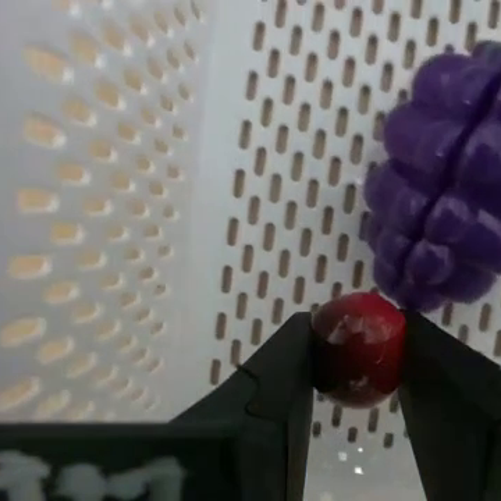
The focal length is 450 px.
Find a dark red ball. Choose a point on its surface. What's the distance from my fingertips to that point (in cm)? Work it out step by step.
Where the fingertips would meet: at (353, 329), depth ~ 10.9 cm
Dark red ball: at (358, 347), depth ~ 8.9 cm
Forward = object depth - fingertip depth = 8.9 - 10.9 = -2.0 cm
Right of the fingertips ~ -0.1 cm
Down from the fingertips ~ 0.0 cm
Total distance = sqrt(forward**2 + right**2 + down**2) = sqrt((-2.0)**2 + (-0.1)**2 + 0.0**2) = 2.0 cm
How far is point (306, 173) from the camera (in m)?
0.130
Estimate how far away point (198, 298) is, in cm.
13.4
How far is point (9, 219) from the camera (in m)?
0.069
